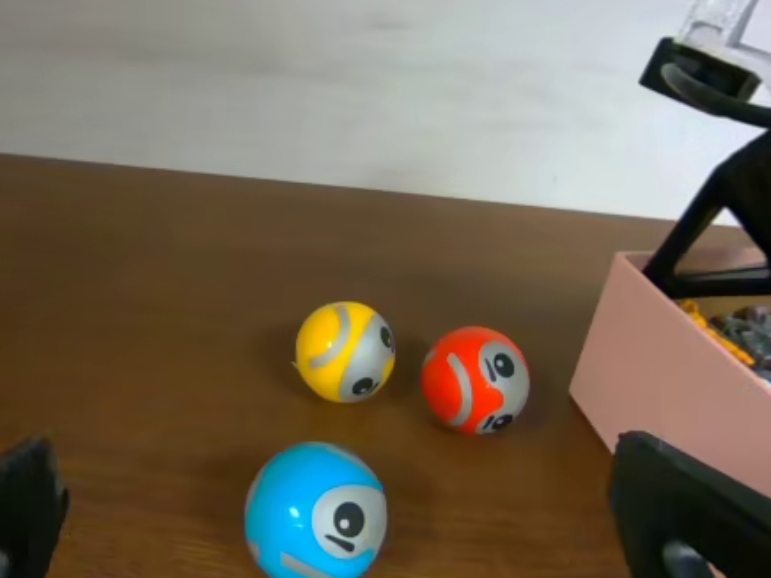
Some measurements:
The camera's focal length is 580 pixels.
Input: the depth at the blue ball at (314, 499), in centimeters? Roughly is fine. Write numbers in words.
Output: Twenty-two centimetres
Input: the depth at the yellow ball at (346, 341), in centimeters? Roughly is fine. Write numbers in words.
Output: Thirty-two centimetres
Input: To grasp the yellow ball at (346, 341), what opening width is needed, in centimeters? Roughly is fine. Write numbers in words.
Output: Six centimetres
